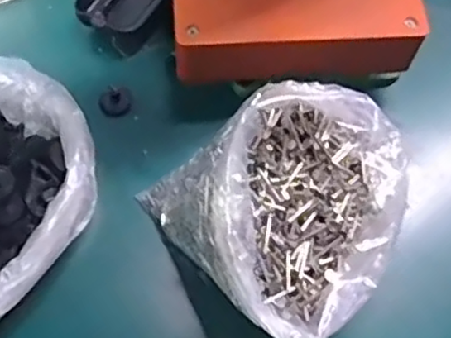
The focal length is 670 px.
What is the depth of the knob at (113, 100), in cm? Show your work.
Edges: (98, 101), (131, 101)
Real size ≈ 2.2 cm
Size in pixels = 131 - 98 = 33 px
Depth = focal length * real size / size in pixels = 670 * 2.2 / 33 = 44.7 cm
